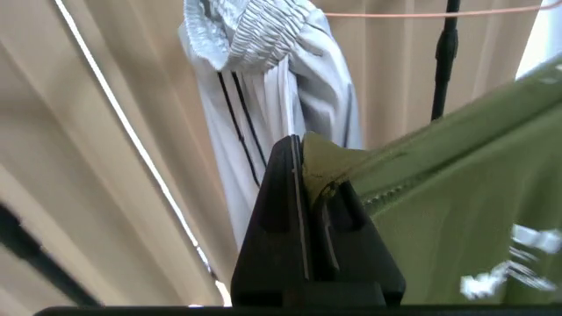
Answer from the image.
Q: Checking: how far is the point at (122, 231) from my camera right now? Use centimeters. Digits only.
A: 68.7
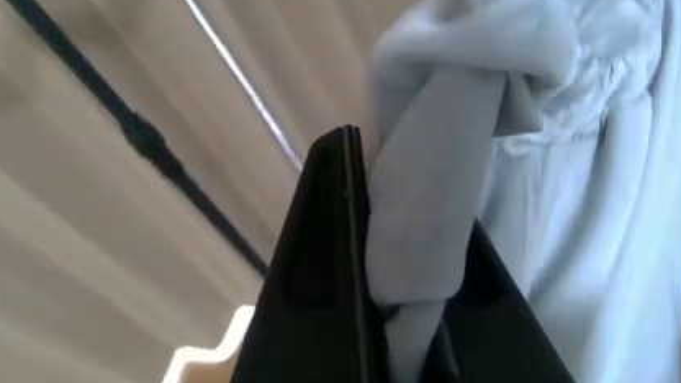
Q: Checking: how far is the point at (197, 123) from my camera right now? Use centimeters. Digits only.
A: 87.2
